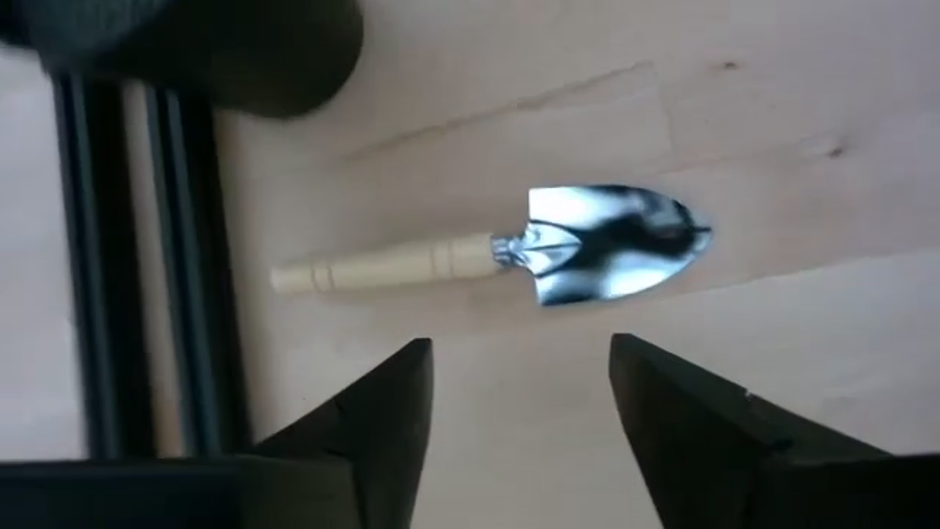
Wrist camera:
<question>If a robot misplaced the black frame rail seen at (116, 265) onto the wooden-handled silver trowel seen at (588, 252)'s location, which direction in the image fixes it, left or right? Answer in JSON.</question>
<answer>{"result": "left"}</answer>
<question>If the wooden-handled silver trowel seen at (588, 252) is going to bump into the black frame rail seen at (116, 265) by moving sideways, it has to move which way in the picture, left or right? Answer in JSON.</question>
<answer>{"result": "left"}</answer>
